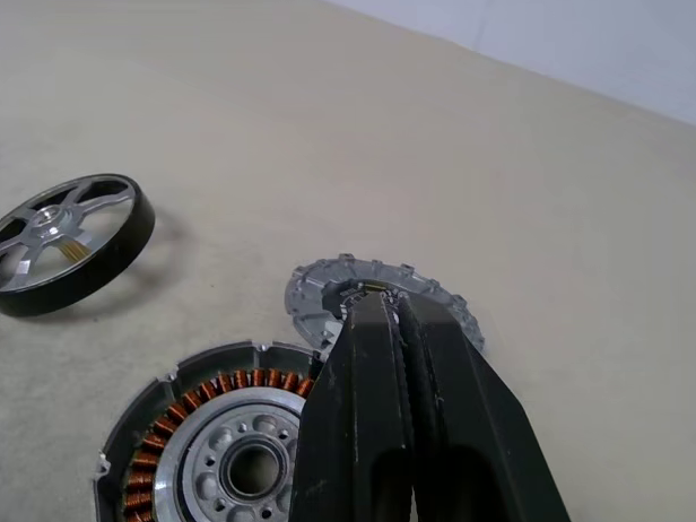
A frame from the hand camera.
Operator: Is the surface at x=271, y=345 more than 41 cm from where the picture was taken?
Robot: no
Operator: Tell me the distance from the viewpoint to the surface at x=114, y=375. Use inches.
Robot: Estimated at 7.0 in.
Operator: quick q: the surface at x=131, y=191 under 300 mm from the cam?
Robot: yes
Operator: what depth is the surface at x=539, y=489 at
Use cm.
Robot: About 5.6 cm.
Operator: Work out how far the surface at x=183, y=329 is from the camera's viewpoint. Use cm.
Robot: Approximately 19.7 cm.
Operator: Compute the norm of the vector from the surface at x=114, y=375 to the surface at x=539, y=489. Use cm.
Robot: Straight line: 17.0 cm.
